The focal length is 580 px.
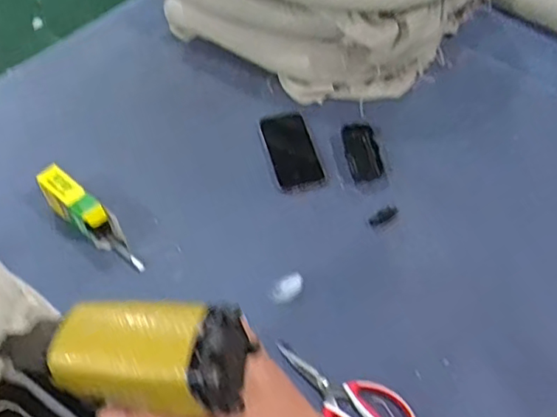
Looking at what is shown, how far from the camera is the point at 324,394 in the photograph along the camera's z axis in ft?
2.36

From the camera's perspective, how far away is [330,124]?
1013 millimetres

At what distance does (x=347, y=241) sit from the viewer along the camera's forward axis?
0.87m

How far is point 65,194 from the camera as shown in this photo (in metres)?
0.82

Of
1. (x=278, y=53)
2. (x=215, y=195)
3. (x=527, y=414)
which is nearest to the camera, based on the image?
(x=527, y=414)

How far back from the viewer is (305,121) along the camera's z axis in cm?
101.1

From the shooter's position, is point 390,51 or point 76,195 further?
point 390,51

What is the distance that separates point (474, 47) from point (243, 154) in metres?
0.56

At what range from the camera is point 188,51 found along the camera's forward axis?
1.13 metres

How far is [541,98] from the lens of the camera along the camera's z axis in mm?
1094

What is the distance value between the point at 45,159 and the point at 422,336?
0.65 meters

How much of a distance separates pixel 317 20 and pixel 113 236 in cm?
48.0

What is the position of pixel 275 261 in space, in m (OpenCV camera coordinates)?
(-0.005, 0.079, 0.862)

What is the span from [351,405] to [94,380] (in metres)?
0.49

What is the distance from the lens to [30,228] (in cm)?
92.7

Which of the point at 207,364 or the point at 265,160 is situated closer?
the point at 207,364

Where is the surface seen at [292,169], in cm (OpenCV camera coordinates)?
(2.3, -6.3, 95.0)

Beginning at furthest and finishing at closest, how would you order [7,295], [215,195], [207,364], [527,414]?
1. [215,195]
2. [527,414]
3. [7,295]
4. [207,364]

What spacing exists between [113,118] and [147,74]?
0.406 ft

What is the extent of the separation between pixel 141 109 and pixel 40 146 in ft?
0.58

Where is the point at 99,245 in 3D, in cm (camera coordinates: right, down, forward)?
(-26.9, 5.6, 85.8)

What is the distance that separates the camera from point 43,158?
0.95 meters

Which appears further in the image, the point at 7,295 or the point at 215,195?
the point at 215,195
